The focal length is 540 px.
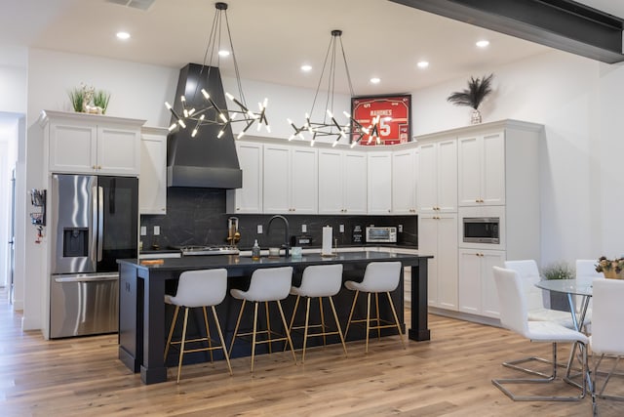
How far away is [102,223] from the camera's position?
604 cm

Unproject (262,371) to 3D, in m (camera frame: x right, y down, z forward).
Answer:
(-0.42, 1.38, 4.52)

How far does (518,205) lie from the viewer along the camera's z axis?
6.39 meters

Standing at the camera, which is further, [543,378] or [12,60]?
[12,60]

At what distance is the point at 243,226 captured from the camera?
772cm

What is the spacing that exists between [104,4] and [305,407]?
13.2ft

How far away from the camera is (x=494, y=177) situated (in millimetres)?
6391

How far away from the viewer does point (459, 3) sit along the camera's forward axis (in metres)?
4.22

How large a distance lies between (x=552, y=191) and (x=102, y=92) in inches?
222

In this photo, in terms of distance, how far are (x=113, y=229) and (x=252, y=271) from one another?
7.32 ft

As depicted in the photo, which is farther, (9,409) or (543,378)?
(543,378)

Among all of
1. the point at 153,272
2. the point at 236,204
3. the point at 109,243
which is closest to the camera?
the point at 153,272

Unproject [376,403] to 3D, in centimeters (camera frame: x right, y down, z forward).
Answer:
(46, 137, 376)

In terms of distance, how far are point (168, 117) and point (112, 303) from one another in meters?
2.54

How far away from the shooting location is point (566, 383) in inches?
167

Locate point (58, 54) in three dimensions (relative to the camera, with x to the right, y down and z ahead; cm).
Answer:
(-307, -186, 647)

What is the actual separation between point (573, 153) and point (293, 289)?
3745 mm

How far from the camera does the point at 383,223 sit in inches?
348

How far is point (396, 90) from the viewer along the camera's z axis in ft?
27.0

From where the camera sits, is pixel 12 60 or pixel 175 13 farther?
pixel 12 60

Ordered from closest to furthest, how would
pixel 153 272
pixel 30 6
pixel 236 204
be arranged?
pixel 153 272, pixel 30 6, pixel 236 204

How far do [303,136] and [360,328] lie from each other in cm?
353

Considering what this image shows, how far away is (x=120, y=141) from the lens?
20.3ft
